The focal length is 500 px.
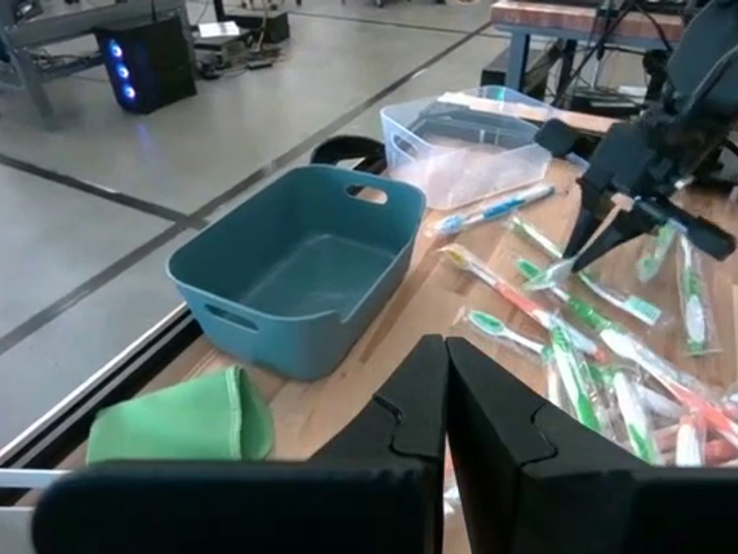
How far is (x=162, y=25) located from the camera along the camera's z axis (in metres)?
3.209

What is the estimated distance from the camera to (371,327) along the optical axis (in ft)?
1.413

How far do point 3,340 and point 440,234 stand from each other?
1717 mm

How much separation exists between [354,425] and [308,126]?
3124mm

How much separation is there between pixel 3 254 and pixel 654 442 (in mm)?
2413

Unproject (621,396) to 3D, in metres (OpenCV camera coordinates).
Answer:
(0.174, 0.082, 0.331)

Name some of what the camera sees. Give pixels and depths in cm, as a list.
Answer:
- teal bin [295,263]: 49.9 cm

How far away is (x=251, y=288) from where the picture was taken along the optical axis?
46.4 cm

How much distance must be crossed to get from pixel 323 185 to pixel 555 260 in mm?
245

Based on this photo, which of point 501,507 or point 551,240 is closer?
point 501,507

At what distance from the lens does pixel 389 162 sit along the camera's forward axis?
61.9cm

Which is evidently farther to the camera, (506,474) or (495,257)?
(495,257)

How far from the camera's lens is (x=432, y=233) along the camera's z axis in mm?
540

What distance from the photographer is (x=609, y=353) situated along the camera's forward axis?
380 millimetres

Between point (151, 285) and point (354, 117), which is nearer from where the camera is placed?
point (151, 285)

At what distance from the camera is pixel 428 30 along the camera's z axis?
4816mm

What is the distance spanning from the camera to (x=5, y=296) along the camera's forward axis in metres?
1.859

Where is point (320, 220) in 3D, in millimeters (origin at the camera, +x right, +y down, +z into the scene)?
(-49, -58, 520)
